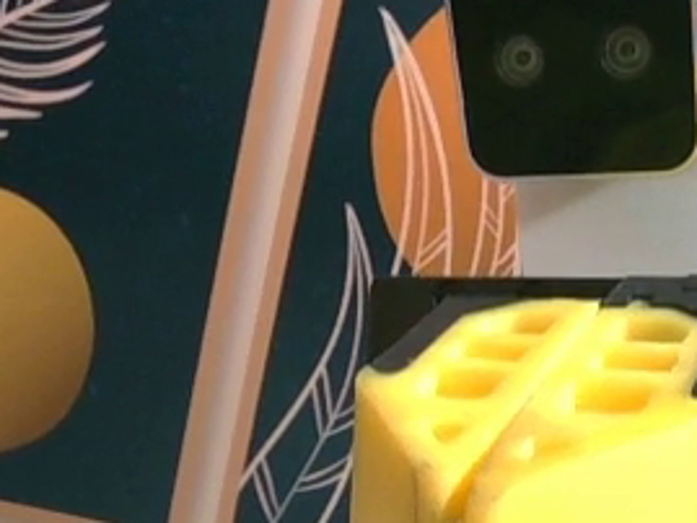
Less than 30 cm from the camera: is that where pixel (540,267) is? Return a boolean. true
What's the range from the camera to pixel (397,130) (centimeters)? 63.8 cm
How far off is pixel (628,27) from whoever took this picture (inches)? 6.5 in
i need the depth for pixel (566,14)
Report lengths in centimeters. 17.0 cm
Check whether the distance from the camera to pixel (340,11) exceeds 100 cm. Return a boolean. false
